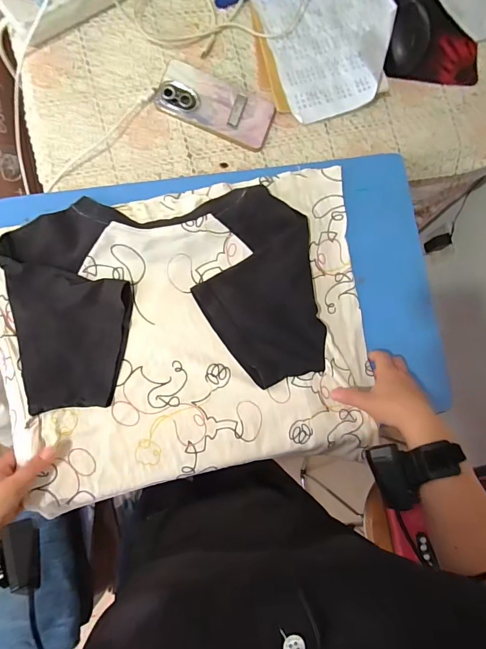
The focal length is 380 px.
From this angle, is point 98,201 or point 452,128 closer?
point 98,201

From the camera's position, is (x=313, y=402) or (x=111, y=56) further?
(x=111, y=56)

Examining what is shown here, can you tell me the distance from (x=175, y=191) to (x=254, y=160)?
0.434ft

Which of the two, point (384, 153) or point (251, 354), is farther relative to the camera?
point (384, 153)

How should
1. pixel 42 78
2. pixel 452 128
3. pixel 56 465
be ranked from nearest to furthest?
pixel 56 465
pixel 42 78
pixel 452 128

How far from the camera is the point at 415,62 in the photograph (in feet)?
2.057

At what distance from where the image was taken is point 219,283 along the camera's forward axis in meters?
0.522

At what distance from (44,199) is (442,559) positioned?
2.090ft

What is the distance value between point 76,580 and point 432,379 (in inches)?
28.92

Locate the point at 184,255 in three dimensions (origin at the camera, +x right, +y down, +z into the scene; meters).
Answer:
(-0.078, -0.091, 0.527)

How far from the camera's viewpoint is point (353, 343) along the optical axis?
0.535 metres

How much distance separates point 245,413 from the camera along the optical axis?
0.510 meters

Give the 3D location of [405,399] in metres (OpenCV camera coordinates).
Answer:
(0.188, 0.088, 0.431)

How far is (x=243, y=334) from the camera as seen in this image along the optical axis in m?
0.523

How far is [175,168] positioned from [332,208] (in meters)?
0.233

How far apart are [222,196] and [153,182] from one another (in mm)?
104

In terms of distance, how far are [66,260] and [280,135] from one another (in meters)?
0.360

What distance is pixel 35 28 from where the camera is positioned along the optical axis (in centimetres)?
54.5

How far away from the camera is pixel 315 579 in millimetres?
192

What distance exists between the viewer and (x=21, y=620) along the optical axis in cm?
64.1

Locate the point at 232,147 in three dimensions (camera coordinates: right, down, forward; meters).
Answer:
(-0.015, -0.259, 0.589)

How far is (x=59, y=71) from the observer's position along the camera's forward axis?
22.40 inches

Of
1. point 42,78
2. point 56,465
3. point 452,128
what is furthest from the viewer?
point 452,128
